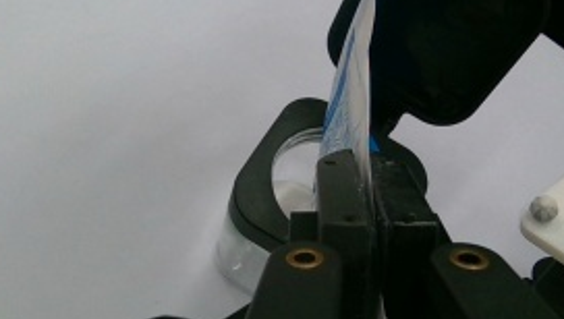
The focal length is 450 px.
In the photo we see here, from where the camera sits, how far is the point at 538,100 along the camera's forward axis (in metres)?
0.375

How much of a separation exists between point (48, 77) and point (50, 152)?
0.053m

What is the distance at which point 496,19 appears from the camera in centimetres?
16.9

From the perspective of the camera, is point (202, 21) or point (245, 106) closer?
point (245, 106)

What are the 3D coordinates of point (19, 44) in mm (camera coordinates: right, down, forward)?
(-159, -70, 288)

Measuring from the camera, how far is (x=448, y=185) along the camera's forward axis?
30.5 cm

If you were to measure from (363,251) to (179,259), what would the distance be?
17.5 centimetres

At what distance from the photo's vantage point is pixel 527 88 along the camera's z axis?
38.0cm

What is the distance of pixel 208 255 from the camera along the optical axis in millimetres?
243

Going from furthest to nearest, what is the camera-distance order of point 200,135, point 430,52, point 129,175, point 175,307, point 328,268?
point 200,135
point 129,175
point 175,307
point 430,52
point 328,268

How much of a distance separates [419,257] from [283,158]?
0.116 m

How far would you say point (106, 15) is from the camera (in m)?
0.315

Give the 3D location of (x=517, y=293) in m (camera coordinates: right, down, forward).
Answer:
(0.035, 0.020, 0.063)

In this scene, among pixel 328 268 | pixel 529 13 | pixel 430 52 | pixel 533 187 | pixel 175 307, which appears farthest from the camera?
pixel 533 187

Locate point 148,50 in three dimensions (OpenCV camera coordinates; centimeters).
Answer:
(-8.7, -7.1, 30.7)

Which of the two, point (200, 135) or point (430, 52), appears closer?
point (430, 52)

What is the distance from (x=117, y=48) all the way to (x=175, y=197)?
11.4 cm

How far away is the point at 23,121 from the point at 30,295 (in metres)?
0.100

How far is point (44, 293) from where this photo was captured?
0.710 ft

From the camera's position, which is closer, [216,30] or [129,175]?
[129,175]

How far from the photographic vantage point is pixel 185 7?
1.102 ft

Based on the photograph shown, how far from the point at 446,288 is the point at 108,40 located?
29.1cm

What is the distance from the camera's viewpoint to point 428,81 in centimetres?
19.4
